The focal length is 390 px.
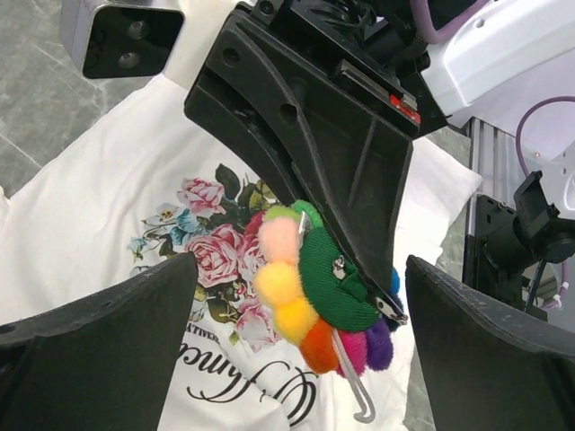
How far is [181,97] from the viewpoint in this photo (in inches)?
19.84

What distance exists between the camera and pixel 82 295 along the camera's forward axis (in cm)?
35.1

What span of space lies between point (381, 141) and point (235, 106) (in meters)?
0.070

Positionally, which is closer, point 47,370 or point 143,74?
point 47,370

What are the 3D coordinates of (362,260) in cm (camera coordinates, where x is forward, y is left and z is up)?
(14.9, -2.9, -1.8)

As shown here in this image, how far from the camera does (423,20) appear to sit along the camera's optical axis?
0.729 feet

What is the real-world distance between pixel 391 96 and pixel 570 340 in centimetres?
14.3

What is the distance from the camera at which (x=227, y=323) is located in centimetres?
37.2

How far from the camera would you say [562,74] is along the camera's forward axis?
0.573 metres

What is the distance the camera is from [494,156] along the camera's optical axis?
63.8 cm

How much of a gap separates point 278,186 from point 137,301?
89 mm

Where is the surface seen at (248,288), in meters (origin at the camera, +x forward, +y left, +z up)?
(0.398, 0.039, -0.074)

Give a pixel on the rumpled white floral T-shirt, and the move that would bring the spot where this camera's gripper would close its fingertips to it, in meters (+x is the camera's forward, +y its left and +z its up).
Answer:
(116, 206), offset (0.253, 0.176, 0.027)

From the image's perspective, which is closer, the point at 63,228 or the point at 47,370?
the point at 47,370

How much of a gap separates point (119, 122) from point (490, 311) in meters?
0.460

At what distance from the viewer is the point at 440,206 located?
0.536 metres

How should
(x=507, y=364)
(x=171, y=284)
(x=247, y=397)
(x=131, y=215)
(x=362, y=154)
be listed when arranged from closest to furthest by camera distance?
1. (x=507, y=364)
2. (x=171, y=284)
3. (x=362, y=154)
4. (x=247, y=397)
5. (x=131, y=215)

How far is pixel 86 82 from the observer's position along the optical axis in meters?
0.482
